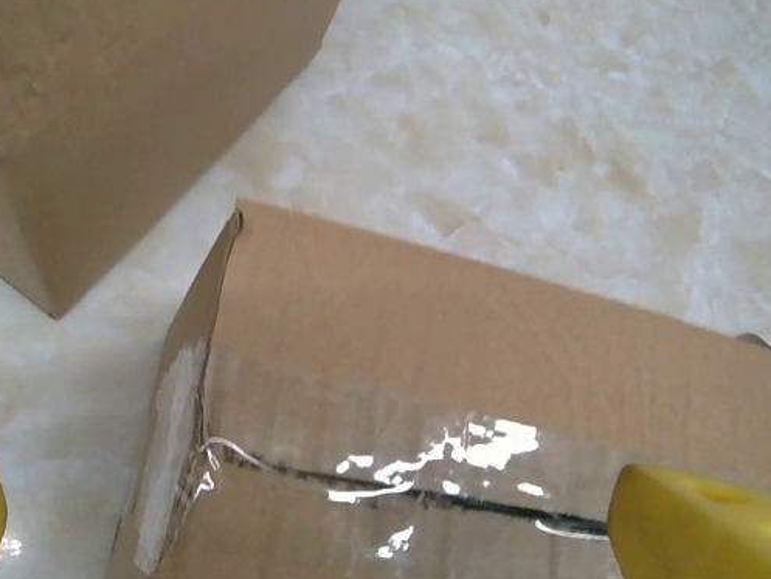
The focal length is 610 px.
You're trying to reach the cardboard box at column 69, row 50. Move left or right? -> Left.
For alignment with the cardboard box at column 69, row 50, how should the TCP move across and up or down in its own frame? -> 0.056 meters to the left, 0.055 meters up.
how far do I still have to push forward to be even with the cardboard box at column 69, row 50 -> 0.081 meters.
